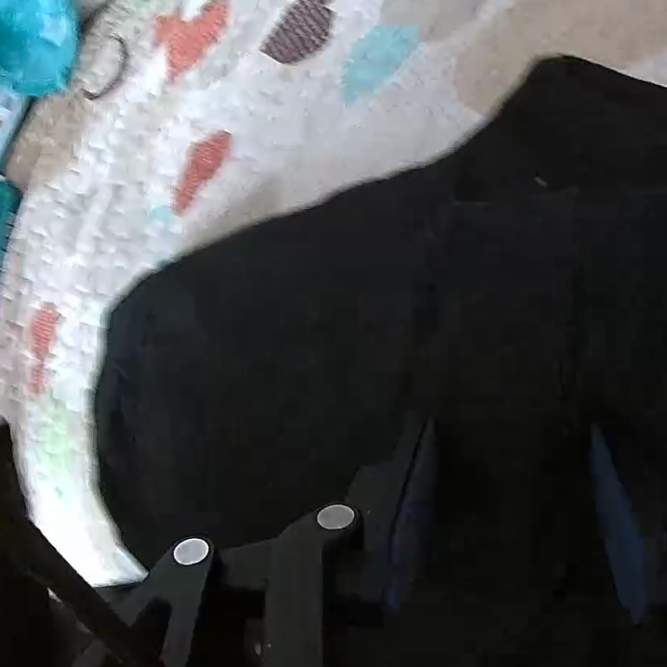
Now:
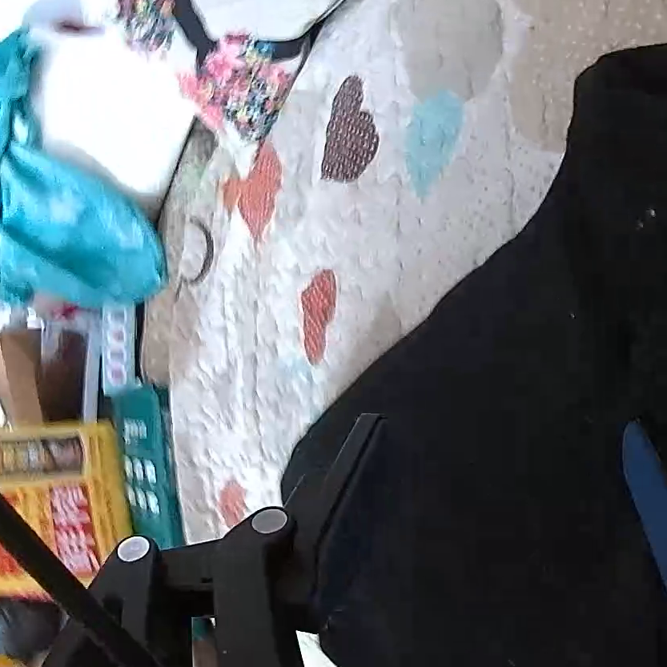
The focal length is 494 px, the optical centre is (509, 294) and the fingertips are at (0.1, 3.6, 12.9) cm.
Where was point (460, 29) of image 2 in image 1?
out of view
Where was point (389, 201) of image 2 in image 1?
[312, 95]
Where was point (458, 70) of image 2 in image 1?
[429, 13]
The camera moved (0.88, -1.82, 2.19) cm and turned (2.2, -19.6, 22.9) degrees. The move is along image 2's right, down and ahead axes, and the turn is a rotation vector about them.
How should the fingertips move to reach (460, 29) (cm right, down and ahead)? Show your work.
Match in image 1: out of view, so can't triangulate
Estimated depth ≈ 22.9 cm
Right of the camera ≈ -2.5 cm
Down from the camera ≈ -13.8 cm
Offset = (right, down, depth) − fingertips = (-2.5, -13.8, 22.9) − (0.1, 3.6, 12.9) = (-2.6, -17.4, 10.0) cm
Between the fingers? no
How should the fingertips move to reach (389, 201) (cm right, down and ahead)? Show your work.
Match in image 1: (312, 95)
Lens distortion: too large to triangulate
Estimated depth ≈ 26.4 cm
Right of the camera ≈ -6.6 cm
Down from the camera ≈ -5.2 cm
Offset = (right, down, depth) − fingertips = (-6.6, -5.2, 26.4) − (0.1, 3.6, 12.9) = (-6.7, -8.8, 13.5) cm
Between the fingers? no
